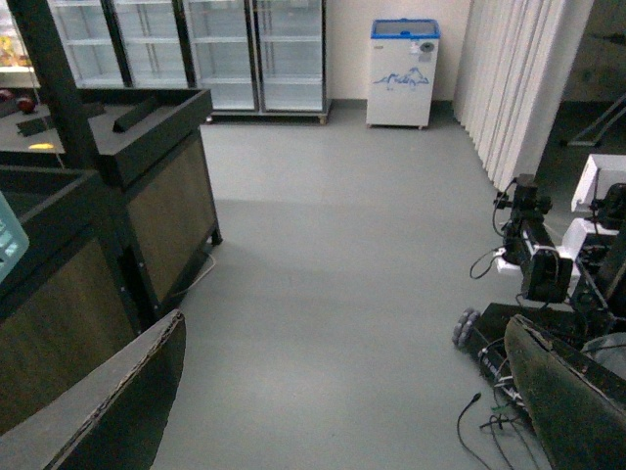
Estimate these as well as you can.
I want to know how far the point at x=96, y=386 is from the camera. Measure in cm.
7.1 cm.
How far does the camera sit from the point at x=152, y=444? Measure in cm.
8.4 cm.
Checking: how far is the point at x=118, y=399 from my camera right now? Measure in cm.
7.1 cm.
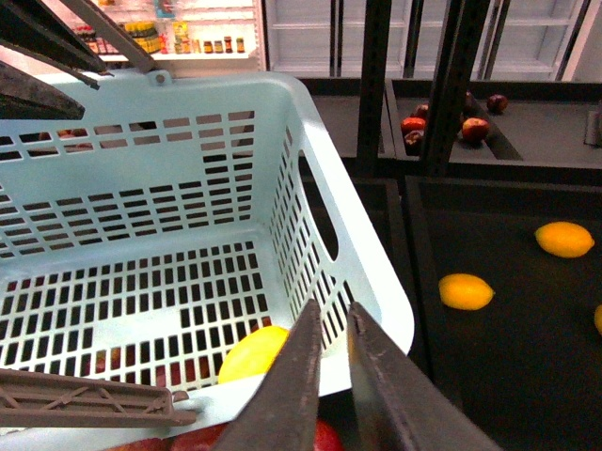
I want to know how far the basket at x=367, y=283 is from the camera. Measure in cm.
21.9 cm.
How far does the camera sit from the lemon at x=252, y=352? Measure in cm.
31.7 cm.
Checking: how far is the point at x=489, y=132 from my camera right now? Measure in cm.
110.9 cm.
